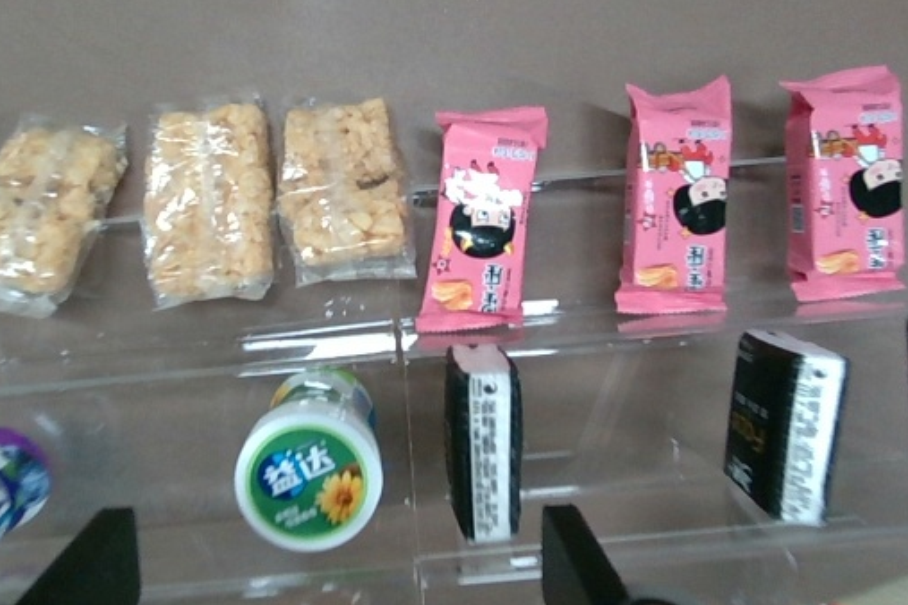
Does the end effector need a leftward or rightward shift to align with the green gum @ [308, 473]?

Left.

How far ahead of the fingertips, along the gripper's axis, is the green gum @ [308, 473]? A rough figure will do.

Approx. 0.10 m.

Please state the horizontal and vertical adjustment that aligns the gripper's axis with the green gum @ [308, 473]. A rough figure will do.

Left 0.02 m and down 0.03 m.

